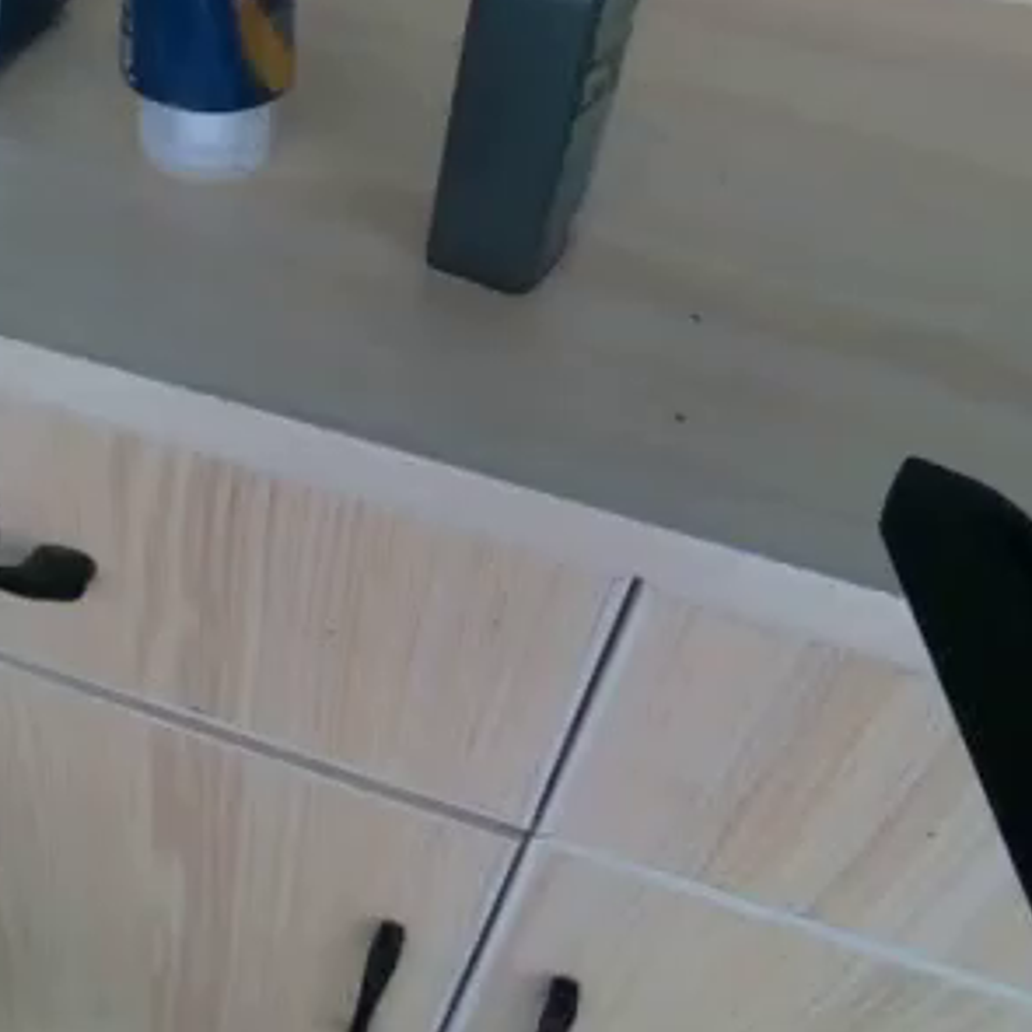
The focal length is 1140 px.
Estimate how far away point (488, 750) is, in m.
0.384
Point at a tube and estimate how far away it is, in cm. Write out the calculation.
Position in the image: (201, 19)
Endpoints: (124, 47), (295, 47)
Apparent size = 295 - 124 = 171 px
Actual size: about 5.4 cm
Depth = focal length * actual size / apparent size = 1140 * 5.4 / 171 = 36.0 cm
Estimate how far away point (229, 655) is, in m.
0.386
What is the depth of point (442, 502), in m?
0.302
